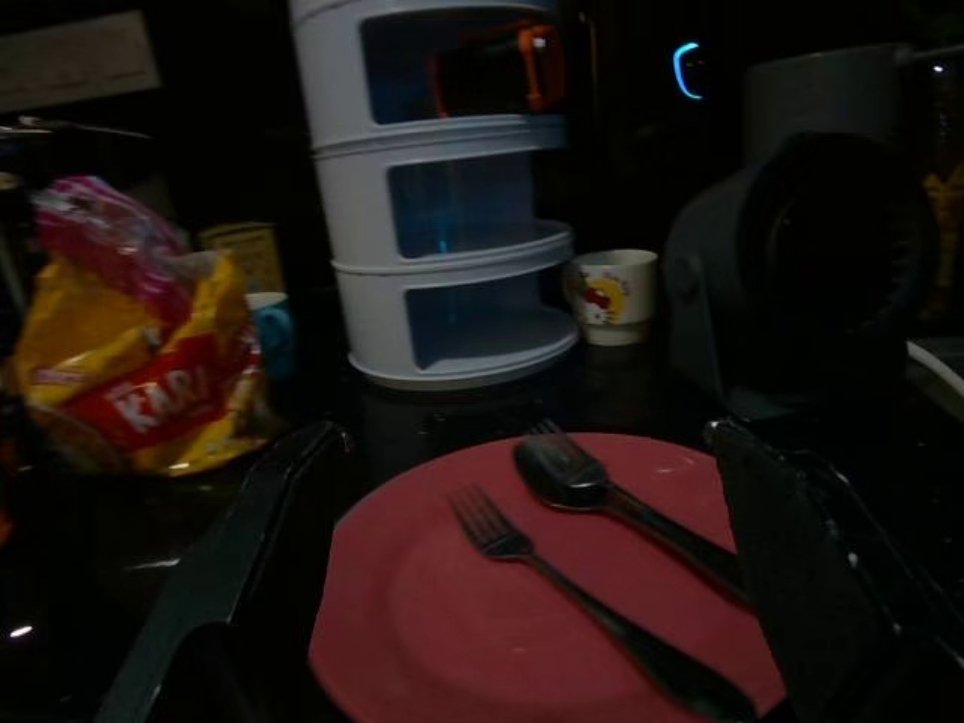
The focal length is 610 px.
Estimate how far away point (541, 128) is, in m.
0.502
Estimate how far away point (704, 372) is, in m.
0.443
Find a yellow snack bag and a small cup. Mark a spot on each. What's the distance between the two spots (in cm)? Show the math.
Yellow snack bag: pixel (143, 377), depth ≈ 41.5 cm
Small cup: pixel (610, 294), depth ≈ 58.1 cm
Difference in the image plane ≈ 36.0 cm
Depth difference = 58.1 - 41.5 = 16.6 cm
Straight-line distance = √(difference in the image plane² + depth difference²) = √(36.0² + 16.6²) = 39.6 cm
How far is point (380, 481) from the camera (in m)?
0.394
